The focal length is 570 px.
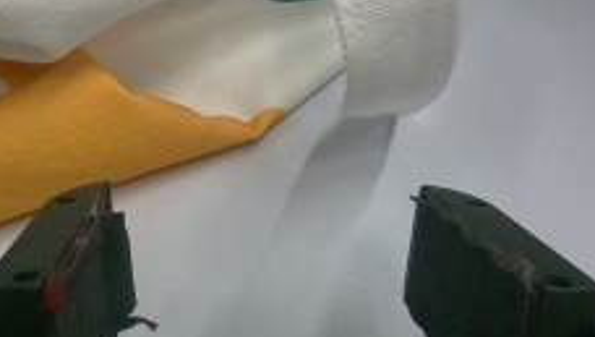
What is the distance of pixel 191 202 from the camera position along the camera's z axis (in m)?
0.15

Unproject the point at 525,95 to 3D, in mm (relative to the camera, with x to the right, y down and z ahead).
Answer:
(65, -21, 179)

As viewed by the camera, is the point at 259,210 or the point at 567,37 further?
the point at 567,37

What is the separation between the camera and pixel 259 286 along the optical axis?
0.13 meters

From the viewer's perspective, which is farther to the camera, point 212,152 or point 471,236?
point 212,152

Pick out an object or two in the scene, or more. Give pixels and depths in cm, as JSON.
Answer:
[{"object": "strap", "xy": [390, 1], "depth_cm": 10.6}]

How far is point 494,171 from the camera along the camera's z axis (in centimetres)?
15.8

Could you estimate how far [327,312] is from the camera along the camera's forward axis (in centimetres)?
12.8

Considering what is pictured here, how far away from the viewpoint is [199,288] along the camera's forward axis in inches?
5.13

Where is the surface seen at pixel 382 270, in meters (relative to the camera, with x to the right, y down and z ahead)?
(0.019, 0.024, 0.136)

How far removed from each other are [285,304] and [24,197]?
0.07 m

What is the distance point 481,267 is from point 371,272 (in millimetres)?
56

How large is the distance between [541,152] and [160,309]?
109 mm

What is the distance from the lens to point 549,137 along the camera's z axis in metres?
0.17

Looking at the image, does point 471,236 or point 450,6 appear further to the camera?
point 450,6

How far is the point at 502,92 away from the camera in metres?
0.18

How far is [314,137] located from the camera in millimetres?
165
